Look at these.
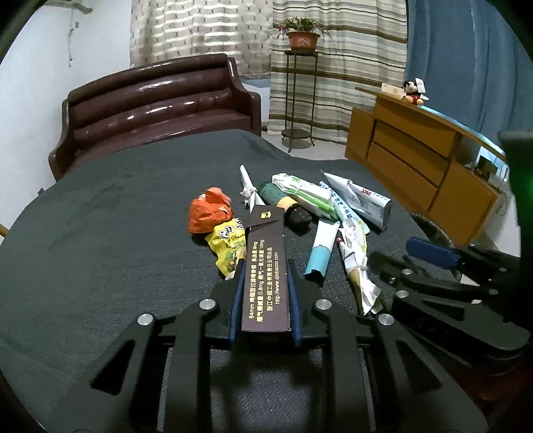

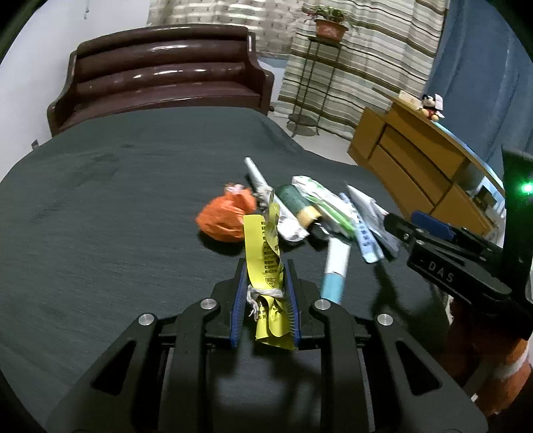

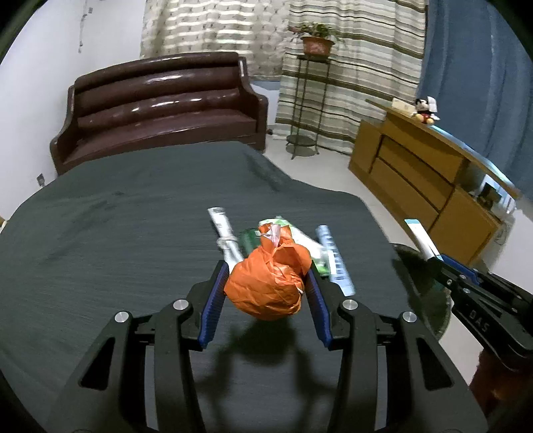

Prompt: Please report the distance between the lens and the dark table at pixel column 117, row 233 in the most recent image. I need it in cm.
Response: 21.2

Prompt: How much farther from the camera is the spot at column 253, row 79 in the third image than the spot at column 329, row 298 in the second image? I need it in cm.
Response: 168.0

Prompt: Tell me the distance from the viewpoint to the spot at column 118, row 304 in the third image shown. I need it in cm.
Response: 14.5

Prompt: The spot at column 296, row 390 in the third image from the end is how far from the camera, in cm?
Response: 9.1

